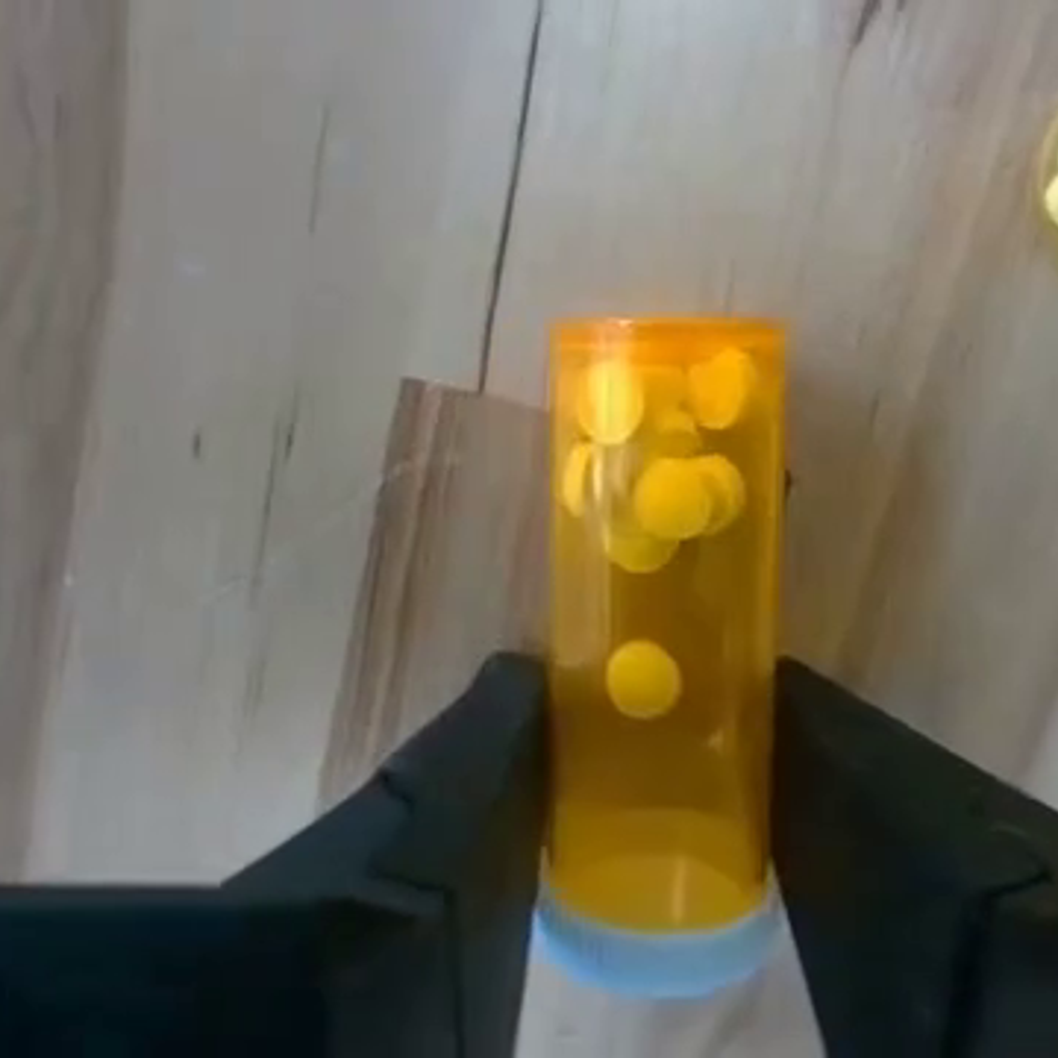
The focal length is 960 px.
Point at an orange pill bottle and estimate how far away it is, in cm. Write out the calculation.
Pixel: (662, 915)
Endpoints: (657, 994), (665, 319)
Size in pixels = sqrt((665 - 657)**2 + (994 - 319)**2) = 675 px
True size ~ 6.2 cm
Depth = focal length * true size / size in pixels = 960 * 6.2 / 675 = 8.8 cm
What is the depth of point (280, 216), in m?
0.093
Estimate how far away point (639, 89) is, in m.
0.091
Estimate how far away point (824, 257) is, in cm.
9.5
